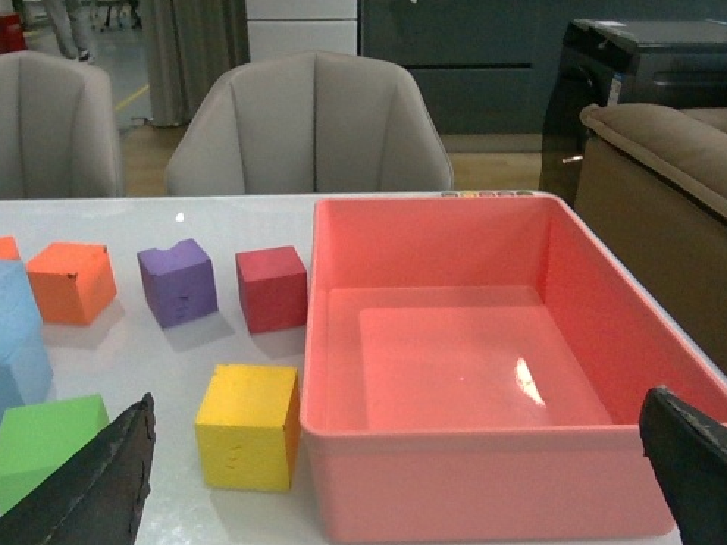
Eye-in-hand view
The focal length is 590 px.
To line the gripper up with the pink bin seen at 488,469, it should move 8.2 cm right and 18.4 cm down.
The forward offset of the pink bin from the gripper's fingertips along the gripper's pointing direction is 15.1 cm.
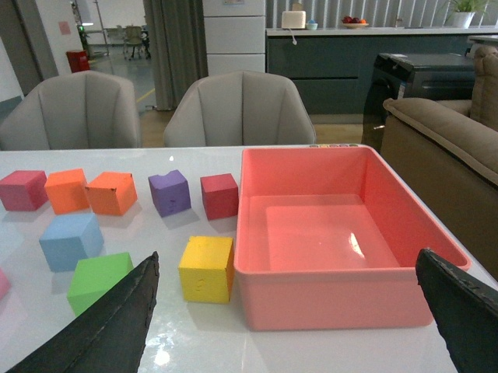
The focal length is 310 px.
The forward offset of the blue block from the gripper's fingertips along the gripper's pointing direction is 26.0 cm.
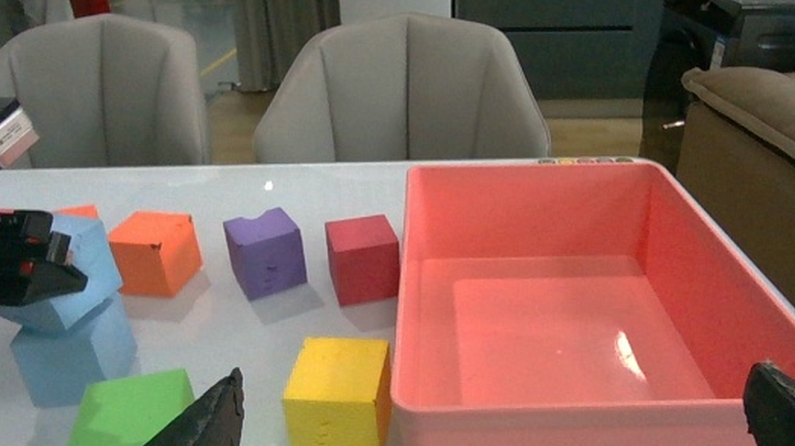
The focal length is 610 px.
The forward offset of the held block seen at 96,267 from the gripper's fingertips along the gripper's pointing direction is 29.1 cm.
